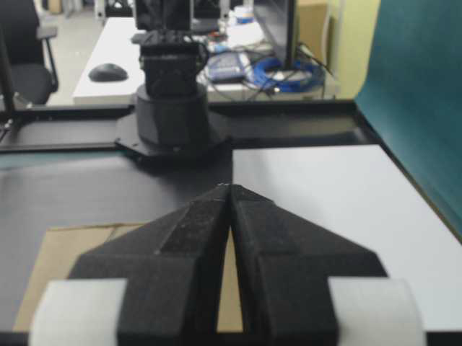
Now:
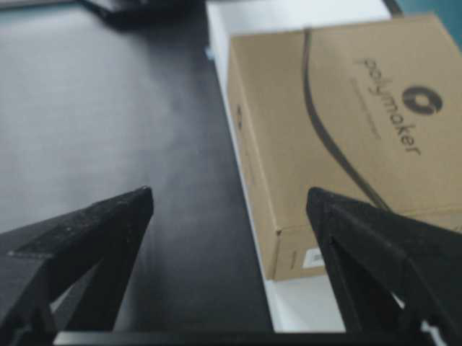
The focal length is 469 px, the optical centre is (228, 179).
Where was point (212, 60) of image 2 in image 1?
hidden
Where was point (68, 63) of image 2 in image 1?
[102, 195]
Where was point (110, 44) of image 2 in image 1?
[142, 181]
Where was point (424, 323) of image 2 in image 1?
on the gripper
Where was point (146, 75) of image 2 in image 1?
[172, 206]
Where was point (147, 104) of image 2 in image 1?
hidden
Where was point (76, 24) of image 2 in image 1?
[114, 166]
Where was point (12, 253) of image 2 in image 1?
on the gripper
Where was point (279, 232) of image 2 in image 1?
hidden
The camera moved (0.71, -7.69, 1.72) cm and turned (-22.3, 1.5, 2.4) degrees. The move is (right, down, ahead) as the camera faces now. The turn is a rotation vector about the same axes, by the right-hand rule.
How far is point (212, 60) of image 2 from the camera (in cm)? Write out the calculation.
Match in image 1: hidden, so can't triangulate
Depth by eye: about 63.2 cm
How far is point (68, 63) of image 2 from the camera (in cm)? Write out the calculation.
Match in image 1: (102, 195)
Lens distortion: small
Without the rotation = (102, 195) rotated by (22.3, -1.5, -2.4) degrees = (77, 11)
Parallax in y = 11 - 63 = -52 px
Pixels from centre = 11 - 179 = -168 px
Depth = (focal length * move down - pixels from centre * move ahead) / parallax = (469 * (-7.69) - (-168) * 1.72) / (-52) = (-3606.61 - (-288.96)) / (-52) = -3317.65 / (-52) = 63.8 cm
